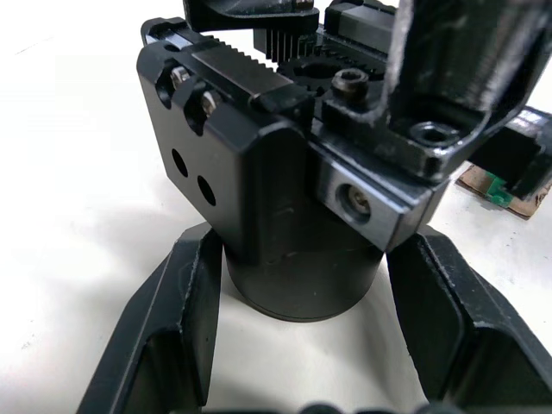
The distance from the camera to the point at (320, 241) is 6.9 centimeters.
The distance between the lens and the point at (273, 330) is 9.3 centimeters.
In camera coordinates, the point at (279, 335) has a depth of 9.2 centimeters.
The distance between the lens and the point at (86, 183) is 13.2 centimeters.
